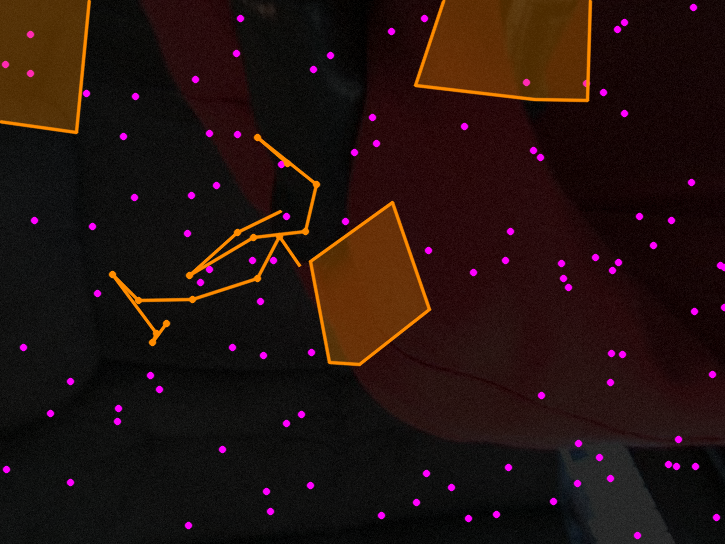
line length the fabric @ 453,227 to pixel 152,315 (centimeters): 68.1
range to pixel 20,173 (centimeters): 39.0
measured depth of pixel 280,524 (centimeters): 87.0
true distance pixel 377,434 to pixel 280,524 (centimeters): 26.6
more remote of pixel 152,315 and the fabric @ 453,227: pixel 152,315
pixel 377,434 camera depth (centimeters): 99.8
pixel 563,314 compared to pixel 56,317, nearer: pixel 563,314
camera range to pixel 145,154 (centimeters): 47.5
